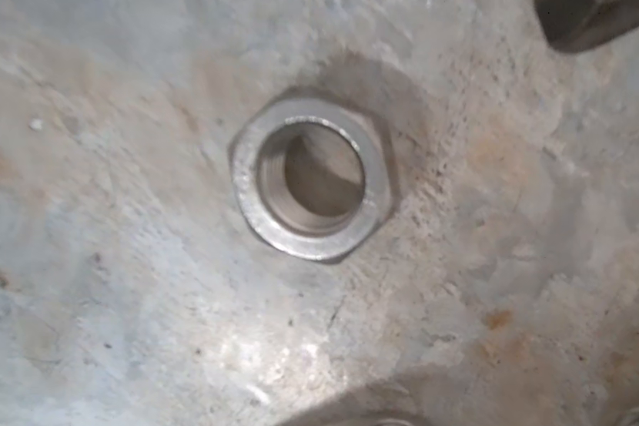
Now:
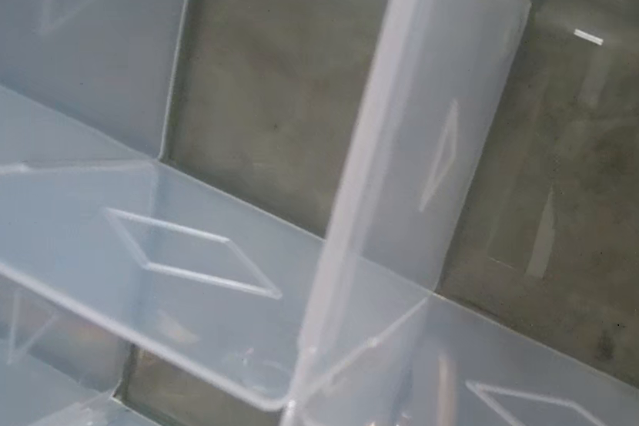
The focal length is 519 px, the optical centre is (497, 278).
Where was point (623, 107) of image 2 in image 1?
out of view
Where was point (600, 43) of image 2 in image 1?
out of view
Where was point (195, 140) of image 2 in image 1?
out of view
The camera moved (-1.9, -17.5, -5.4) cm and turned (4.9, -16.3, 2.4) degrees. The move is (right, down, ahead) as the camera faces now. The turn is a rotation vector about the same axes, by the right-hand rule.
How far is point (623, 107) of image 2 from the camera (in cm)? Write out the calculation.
Match in image 1: out of view, so can't triangulate
Depth by eye ≈ 10.3 cm
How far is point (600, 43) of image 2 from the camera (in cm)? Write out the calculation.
Match in image 1: out of view, so can't triangulate
Depth by eye ≈ 10.0 cm
